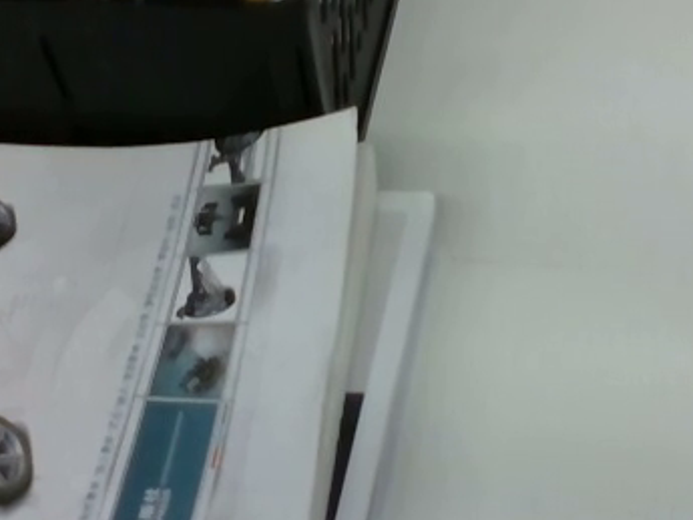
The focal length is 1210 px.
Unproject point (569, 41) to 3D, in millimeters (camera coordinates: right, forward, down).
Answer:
(85, 473, -83)

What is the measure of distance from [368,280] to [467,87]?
117 mm

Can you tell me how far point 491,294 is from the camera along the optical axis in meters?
0.394

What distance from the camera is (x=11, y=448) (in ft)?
1.083

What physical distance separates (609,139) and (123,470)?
215 millimetres

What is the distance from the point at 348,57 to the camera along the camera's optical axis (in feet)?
1.376

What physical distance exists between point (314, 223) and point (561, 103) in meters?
0.134

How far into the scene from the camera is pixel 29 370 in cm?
34.7

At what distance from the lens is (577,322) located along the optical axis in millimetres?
383

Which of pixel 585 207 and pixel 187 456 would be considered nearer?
pixel 187 456

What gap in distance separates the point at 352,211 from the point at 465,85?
0.120 metres

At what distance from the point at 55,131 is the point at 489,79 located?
161 mm

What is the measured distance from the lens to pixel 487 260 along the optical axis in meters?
0.404

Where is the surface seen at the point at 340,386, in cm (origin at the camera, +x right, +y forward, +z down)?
(-0.2, 34.3, 3.6)

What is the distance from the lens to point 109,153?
39.5 cm

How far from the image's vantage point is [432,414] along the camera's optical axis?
36.5cm

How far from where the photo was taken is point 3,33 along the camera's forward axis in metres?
0.378

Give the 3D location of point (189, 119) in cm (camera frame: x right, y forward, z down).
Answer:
(-5.0, 39.2, -4.4)

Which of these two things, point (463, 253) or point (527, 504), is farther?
point (463, 253)

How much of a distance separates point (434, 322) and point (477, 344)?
0.64 inches
